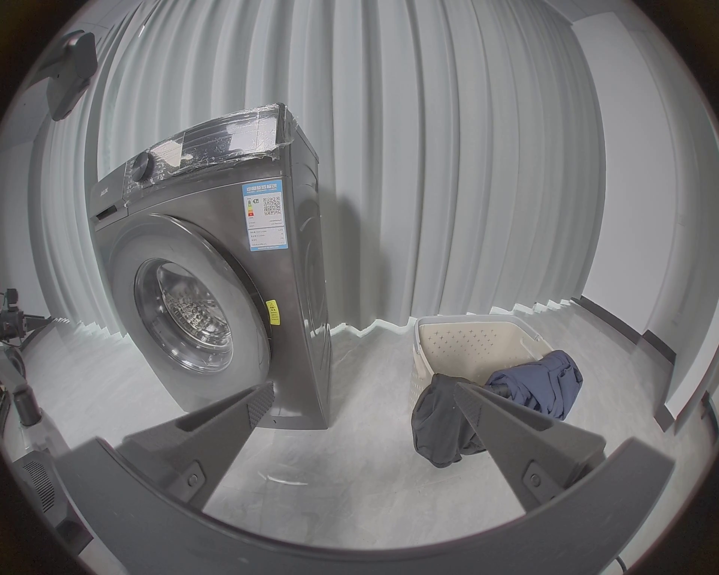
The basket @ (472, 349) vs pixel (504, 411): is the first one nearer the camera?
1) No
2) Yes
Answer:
1
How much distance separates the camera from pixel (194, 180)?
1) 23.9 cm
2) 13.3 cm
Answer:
1
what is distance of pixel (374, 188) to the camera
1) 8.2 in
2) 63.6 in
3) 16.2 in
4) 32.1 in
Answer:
4
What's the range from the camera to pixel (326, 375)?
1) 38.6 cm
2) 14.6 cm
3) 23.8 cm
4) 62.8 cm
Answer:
4
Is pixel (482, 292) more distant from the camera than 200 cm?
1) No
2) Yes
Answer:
1
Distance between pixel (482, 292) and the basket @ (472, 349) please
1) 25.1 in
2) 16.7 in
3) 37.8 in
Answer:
1
